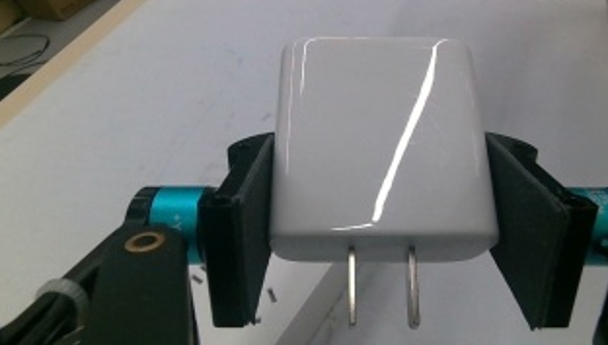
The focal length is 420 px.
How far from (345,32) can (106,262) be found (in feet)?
1.179

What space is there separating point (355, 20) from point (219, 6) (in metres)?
0.172

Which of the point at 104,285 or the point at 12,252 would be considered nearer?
the point at 104,285

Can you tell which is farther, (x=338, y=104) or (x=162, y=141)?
(x=162, y=141)

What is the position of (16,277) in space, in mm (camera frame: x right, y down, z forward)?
(-183, 67, 287)

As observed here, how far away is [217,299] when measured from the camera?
0.082m

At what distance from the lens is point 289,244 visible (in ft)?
0.304

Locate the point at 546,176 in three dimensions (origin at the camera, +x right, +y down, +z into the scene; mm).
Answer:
(48, 1, 80)

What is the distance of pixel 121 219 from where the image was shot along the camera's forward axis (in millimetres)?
299

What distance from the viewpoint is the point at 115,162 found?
1.117 feet

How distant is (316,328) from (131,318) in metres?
0.168

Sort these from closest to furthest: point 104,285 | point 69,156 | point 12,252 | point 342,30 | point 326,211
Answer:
point 104,285 < point 326,211 < point 12,252 < point 69,156 < point 342,30

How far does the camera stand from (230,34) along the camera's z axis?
435 millimetres

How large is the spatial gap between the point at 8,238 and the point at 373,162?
12.37 inches

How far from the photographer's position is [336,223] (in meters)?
0.090

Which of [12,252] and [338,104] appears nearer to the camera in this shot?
[338,104]

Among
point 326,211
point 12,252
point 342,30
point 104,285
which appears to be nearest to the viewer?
point 104,285

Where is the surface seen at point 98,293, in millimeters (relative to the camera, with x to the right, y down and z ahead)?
(-28, 17, 62)

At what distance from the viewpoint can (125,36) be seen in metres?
0.487

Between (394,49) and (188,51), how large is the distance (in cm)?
35.9

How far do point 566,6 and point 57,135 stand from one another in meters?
0.456

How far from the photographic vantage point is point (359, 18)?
40.0 cm

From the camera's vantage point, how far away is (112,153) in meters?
0.350
